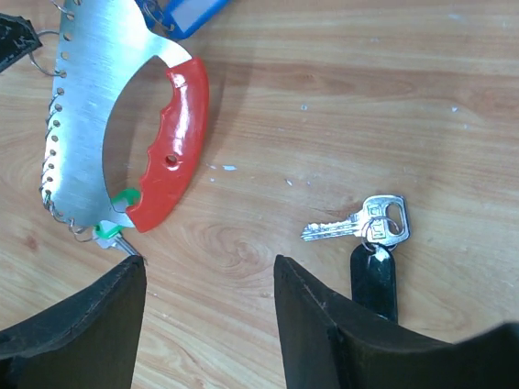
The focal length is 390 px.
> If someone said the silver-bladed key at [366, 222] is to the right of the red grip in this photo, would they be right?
yes
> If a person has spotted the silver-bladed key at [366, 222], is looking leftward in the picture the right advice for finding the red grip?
yes
